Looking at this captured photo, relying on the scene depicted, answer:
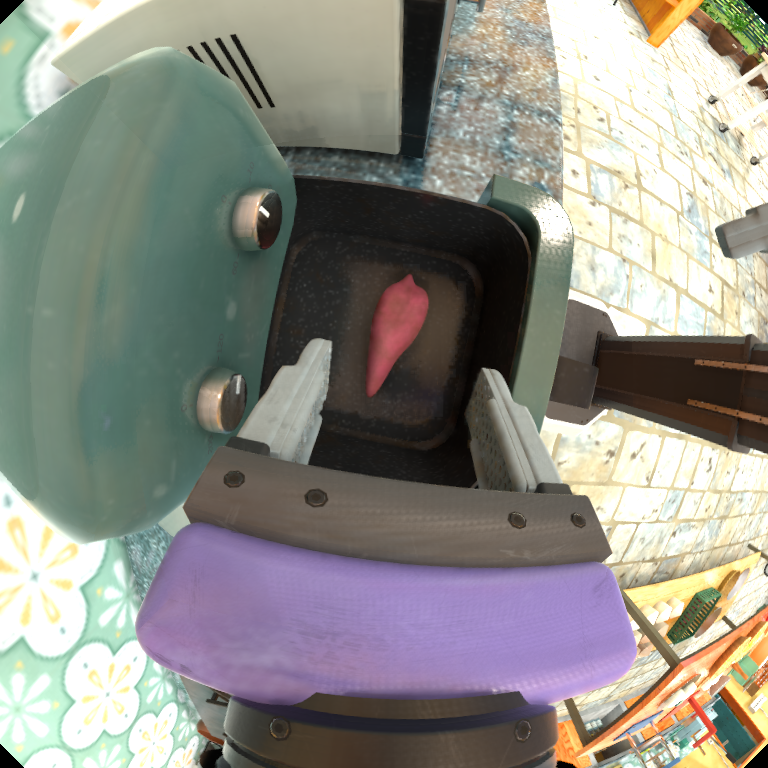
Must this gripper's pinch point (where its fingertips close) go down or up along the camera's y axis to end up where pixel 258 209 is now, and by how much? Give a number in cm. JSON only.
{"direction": "up", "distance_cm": 7.3}

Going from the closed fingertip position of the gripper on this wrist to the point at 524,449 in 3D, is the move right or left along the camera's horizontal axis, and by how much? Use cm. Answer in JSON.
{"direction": "right", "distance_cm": 3.8}

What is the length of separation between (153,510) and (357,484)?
11.6 centimetres

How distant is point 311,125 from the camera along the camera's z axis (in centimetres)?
27.3

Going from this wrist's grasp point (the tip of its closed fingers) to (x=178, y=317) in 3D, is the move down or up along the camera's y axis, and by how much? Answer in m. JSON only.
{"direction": "up", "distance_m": 0.023}

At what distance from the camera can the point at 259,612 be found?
37 mm

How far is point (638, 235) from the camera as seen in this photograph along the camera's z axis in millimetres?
1050

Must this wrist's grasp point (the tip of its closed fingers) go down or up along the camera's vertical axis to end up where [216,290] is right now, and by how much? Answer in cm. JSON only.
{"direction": "up", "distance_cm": 3.9}

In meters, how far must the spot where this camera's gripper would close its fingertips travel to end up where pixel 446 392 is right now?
0.192

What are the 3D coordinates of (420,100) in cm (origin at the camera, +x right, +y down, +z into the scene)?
(3.4, -26.5, 21.2)

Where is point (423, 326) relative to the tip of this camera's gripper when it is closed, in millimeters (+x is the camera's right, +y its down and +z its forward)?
(32, -58, 175)

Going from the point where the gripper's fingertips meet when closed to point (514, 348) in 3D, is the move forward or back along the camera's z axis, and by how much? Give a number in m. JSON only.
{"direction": "forward", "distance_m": 0.053}

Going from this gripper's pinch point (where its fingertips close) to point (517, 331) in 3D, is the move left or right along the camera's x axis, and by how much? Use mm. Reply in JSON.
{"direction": "right", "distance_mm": 83}

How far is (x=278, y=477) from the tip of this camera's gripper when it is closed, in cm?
9.9

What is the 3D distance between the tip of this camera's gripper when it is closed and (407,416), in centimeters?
19.2

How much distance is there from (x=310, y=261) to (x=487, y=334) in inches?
7.96

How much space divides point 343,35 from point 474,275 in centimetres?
27.1

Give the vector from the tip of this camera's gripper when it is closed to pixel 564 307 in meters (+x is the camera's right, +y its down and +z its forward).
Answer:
(0.115, -0.050, 0.037)

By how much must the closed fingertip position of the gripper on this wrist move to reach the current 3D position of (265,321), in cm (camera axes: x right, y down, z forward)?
(-8.4, -3.7, 3.4)

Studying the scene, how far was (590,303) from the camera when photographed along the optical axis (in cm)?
87.0
